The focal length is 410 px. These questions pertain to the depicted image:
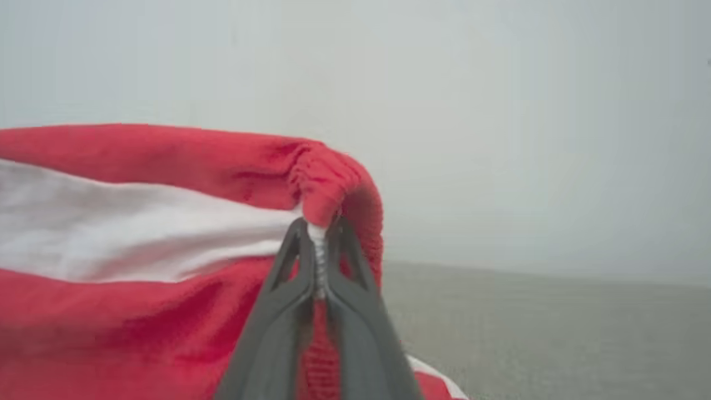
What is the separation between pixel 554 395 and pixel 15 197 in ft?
0.996

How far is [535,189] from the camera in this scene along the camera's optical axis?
0.558 meters

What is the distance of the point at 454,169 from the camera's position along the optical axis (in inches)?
22.69

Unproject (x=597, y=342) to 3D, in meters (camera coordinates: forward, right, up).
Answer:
(0.304, 0.181, -0.106)

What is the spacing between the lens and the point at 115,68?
0.651 m

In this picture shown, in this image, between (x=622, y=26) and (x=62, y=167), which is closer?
(x=62, y=167)

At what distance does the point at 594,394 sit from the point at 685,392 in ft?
0.195

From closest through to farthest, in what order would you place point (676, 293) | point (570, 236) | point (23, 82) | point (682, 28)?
point (676, 293) → point (682, 28) → point (570, 236) → point (23, 82)

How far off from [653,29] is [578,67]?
0.083m

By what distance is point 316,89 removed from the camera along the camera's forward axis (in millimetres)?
586

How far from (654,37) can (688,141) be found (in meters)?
0.132

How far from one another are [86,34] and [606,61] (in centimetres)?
75.1

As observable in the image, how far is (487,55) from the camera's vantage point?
0.521m

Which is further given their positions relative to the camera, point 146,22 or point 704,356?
point 146,22

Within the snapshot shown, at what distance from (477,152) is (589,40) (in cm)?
17.8

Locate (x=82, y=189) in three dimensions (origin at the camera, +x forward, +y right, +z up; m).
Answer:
(0.137, -0.095, 0.004)

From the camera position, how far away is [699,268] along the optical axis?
21.28 inches

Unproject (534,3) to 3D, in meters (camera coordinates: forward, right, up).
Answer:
(0.491, 0.208, 0.228)

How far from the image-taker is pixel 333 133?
599mm

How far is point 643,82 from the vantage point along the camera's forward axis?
19.29 inches

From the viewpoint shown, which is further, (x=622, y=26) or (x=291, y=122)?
(x=291, y=122)

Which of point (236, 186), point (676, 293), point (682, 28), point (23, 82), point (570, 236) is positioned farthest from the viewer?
point (23, 82)

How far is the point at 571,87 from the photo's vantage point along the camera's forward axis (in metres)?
0.510
